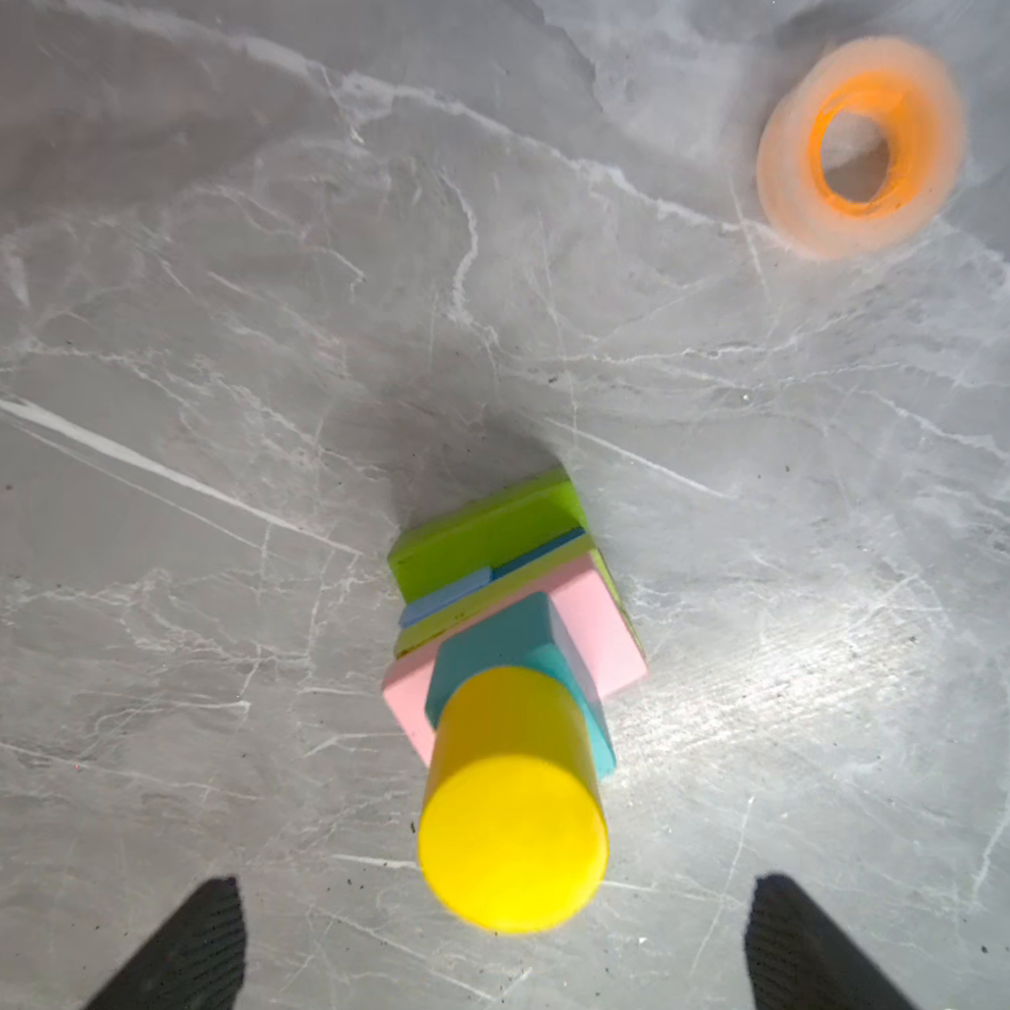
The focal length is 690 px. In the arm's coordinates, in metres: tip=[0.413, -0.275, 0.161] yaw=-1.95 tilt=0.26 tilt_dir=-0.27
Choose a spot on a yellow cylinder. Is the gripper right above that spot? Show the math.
Yellow cylinder: at (512, 826)
Where the gripper would land: (493, 864)
Error right in the picture ~ 0.003 m
Error up in the picture ~ 0.006 m
Picture right, in the arm's axes = (cos(yaw), sin(yaw)) = (cos(-1.95), sin(-1.95)) = (-0.370, -0.929)
Picture up, in the arm's axes = (-sin(yaw), cos(yaw)) = (0.929, -0.370)
Move = error right * picture right + error up * picture up = 0.003 * (-0.370, -0.929) + 0.006 * (0.929, -0.370) = (0.004, -0.005) m
Target = tip + move = (0.413, -0.275) + (0.004, -0.005) = (0.417, -0.280) m
Distance to move = sqrt(0.004**2 + (-0.005)**2) = 0.006 m
Lined up (within 0.02 m)? 0.006 < 0.02, so yes
